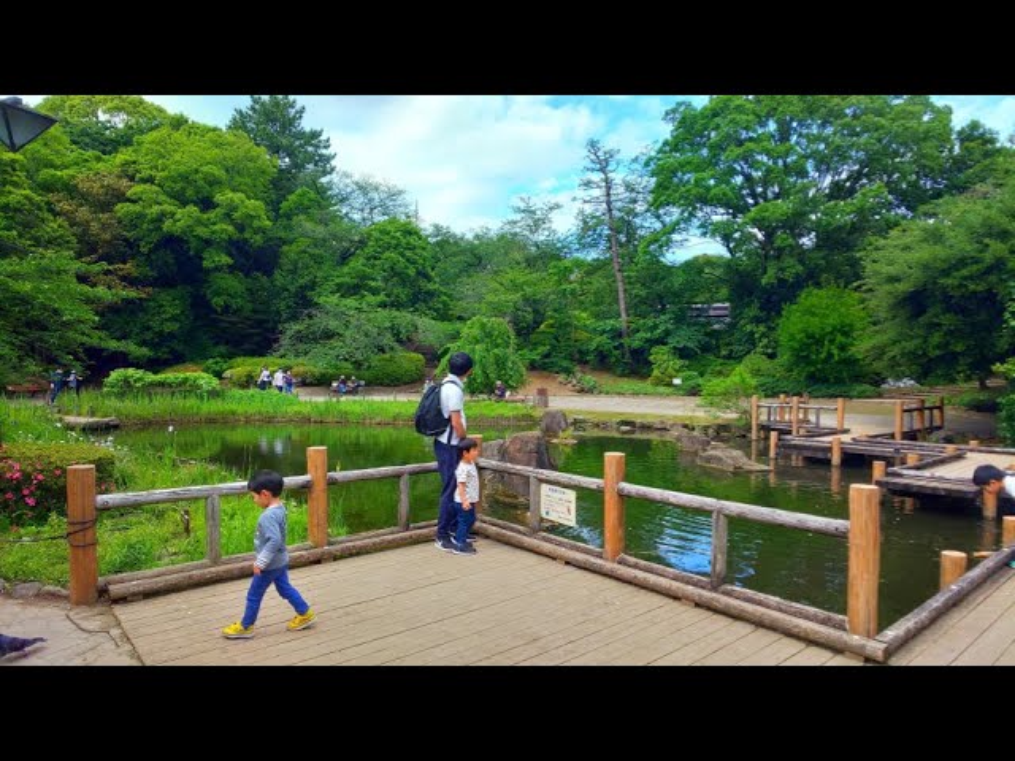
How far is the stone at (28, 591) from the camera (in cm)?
445.3
